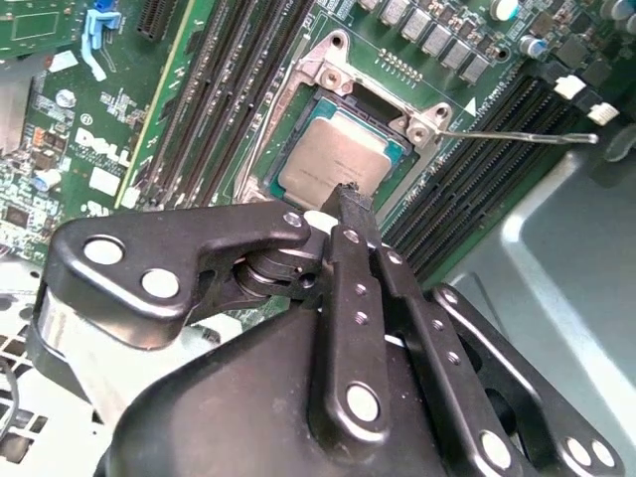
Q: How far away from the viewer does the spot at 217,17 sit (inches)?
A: 6.1 inches
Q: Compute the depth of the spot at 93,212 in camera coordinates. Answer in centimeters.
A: 20.9 centimeters
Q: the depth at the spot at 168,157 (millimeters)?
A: 186 millimeters
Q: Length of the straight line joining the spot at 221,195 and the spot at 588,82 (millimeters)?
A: 174 millimeters
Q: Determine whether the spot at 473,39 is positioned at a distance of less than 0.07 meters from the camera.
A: No
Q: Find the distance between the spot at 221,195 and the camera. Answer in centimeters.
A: 20.1 centimeters
